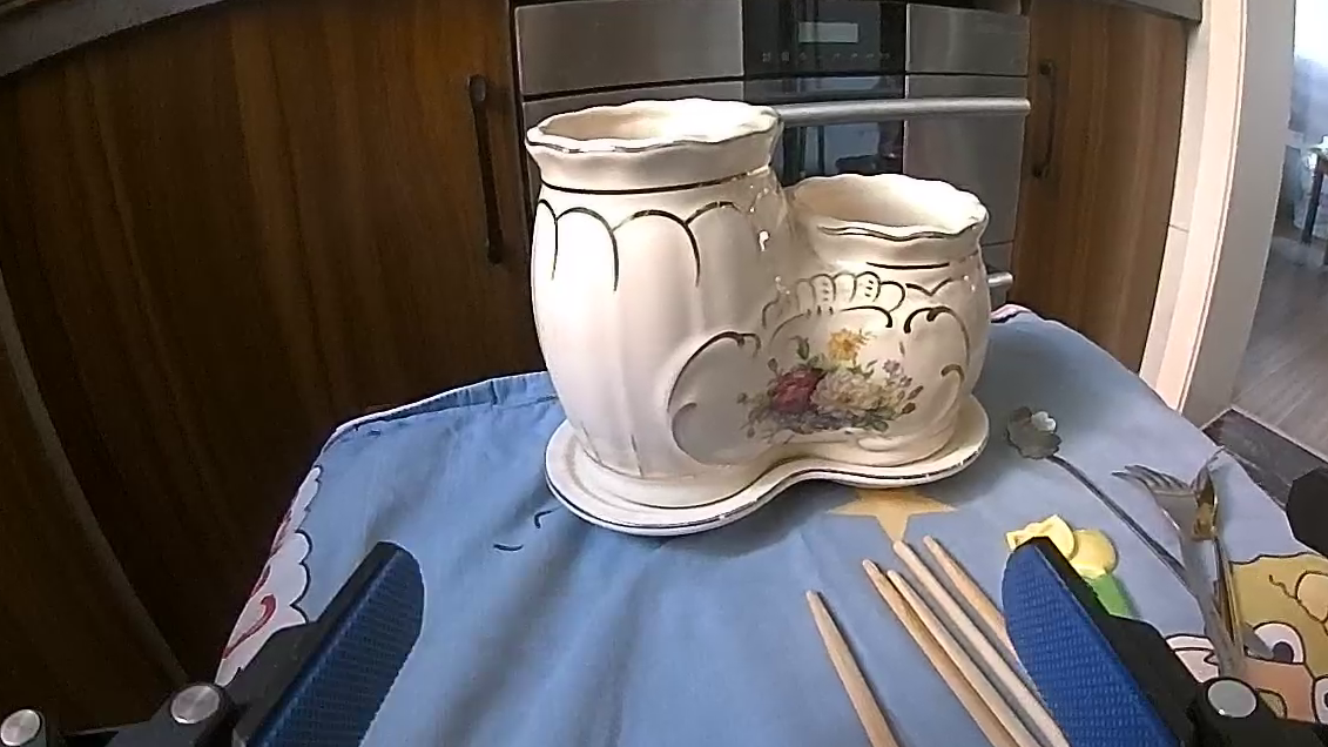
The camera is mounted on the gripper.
**Question:** is the white ceramic double-pot utensil holder at (737, 337) more than 6.6 centimeters across
Return a boolean.
**Answer:** True

**Question:** Which direction in the image, down or up, should the white ceramic double-pot utensil holder at (737, 337) be moved toward the blue cloth at (620, 745)?
**Answer:** Down.

